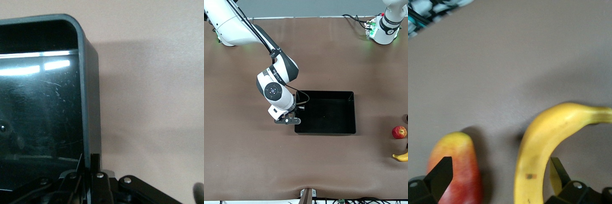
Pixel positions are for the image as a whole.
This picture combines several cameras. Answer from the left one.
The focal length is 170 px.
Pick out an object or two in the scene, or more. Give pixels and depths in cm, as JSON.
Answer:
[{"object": "box", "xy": [88, 84], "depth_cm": 11.9}]

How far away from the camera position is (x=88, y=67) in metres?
0.124

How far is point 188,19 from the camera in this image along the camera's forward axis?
0.615 ft

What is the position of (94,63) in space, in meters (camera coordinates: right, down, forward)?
(-0.007, -0.036, 0.154)

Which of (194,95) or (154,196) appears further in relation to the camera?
(194,95)

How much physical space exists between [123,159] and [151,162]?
40 millimetres

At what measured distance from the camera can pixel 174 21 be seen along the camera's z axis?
190mm

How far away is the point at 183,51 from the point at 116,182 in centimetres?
16.6

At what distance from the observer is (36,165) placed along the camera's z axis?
24.1 centimetres

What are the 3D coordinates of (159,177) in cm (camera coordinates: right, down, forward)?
(8.2, 10.7, 23.3)

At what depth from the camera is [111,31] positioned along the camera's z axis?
0.203 meters

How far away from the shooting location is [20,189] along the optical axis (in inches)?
3.99

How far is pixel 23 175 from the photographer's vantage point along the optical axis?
0.809 feet

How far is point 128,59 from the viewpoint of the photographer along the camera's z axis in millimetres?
207

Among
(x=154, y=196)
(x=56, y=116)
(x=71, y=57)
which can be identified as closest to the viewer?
(x=154, y=196)

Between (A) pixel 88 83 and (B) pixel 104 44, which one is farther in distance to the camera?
(B) pixel 104 44

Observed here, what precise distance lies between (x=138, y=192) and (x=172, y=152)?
147 mm

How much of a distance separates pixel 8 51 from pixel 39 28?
0.347 ft
